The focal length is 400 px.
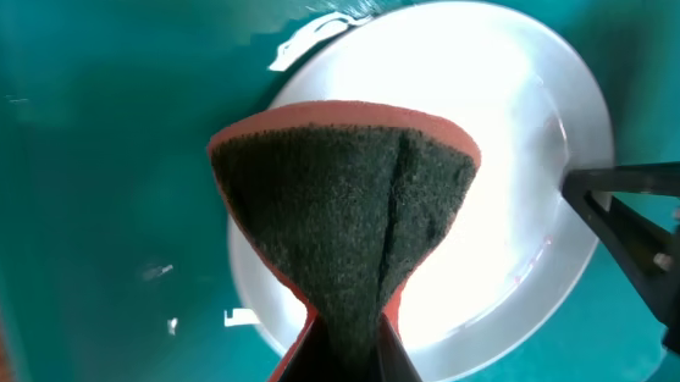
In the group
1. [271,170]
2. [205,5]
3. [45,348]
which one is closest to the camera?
[271,170]

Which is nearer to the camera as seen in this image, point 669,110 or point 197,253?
point 197,253

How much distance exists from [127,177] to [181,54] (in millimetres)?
54

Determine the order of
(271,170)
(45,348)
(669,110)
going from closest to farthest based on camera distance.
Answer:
(271,170)
(45,348)
(669,110)

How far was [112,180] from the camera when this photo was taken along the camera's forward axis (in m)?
0.161

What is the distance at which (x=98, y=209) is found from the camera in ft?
0.534

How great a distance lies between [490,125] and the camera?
19.3 centimetres

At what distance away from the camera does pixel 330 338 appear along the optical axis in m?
0.077

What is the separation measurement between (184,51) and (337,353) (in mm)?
128

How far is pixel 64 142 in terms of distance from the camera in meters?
0.152

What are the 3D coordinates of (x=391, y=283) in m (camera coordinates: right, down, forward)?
(0.010, 0.018, 0.079)

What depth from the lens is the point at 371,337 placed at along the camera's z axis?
0.253 feet

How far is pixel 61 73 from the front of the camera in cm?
14.5

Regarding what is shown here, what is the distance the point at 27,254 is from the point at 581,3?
270 mm

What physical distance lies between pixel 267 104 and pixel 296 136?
0.096 metres

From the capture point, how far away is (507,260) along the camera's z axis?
22.4cm

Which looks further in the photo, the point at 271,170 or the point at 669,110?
the point at 669,110

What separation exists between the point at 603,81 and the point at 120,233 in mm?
245

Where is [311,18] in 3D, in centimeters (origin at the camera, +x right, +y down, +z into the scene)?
(-1.1, -6.9, 15.9)

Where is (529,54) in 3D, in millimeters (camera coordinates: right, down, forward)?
(89, -64, 183)

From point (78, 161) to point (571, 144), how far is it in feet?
0.761

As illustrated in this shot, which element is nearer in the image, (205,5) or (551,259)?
(205,5)

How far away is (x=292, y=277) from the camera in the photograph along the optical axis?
0.258 feet
